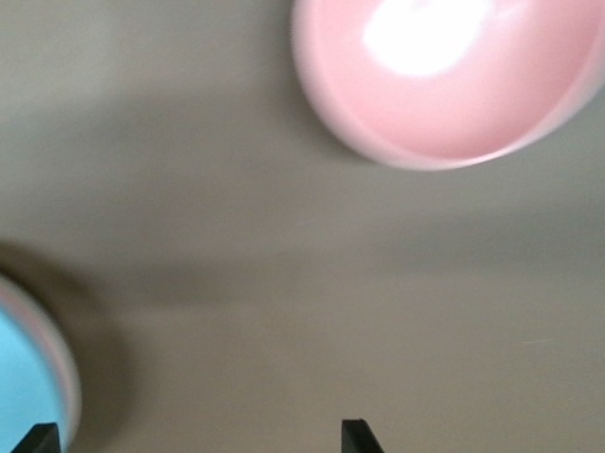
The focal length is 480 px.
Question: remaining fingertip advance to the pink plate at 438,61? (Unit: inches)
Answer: 4.6

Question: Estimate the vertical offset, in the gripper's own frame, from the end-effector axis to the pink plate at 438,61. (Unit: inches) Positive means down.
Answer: -6.1

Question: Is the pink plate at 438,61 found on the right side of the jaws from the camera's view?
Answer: Yes

